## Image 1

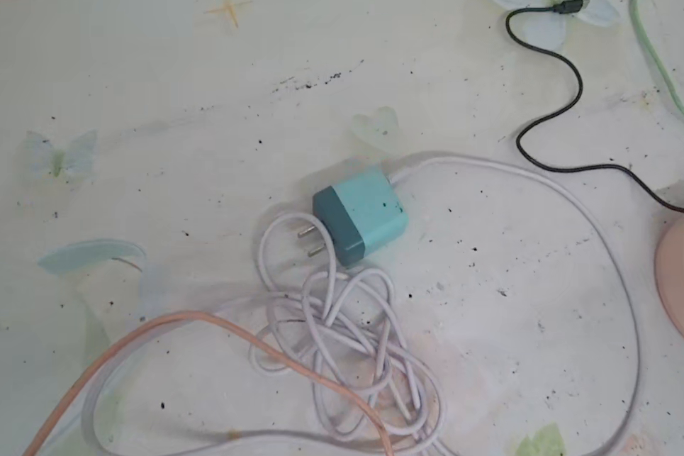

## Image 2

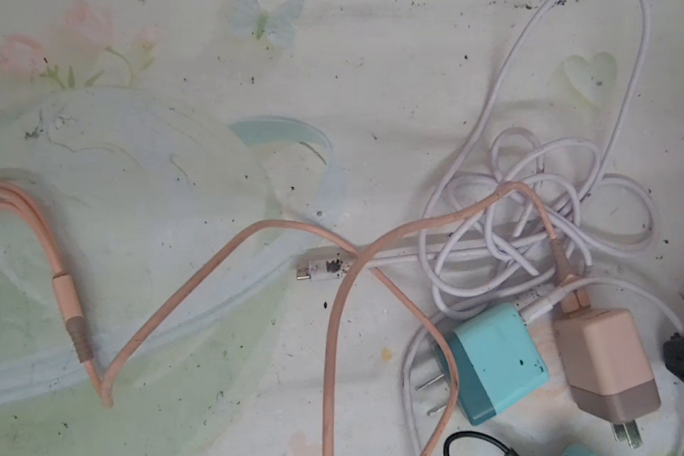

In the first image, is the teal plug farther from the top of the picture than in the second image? no
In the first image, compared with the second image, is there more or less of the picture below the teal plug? more
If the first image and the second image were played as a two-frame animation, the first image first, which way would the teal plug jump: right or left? right
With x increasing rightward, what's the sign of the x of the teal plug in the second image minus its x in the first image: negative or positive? positive
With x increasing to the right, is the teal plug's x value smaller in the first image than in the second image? yes
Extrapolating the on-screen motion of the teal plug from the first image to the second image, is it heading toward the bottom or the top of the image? the bottom
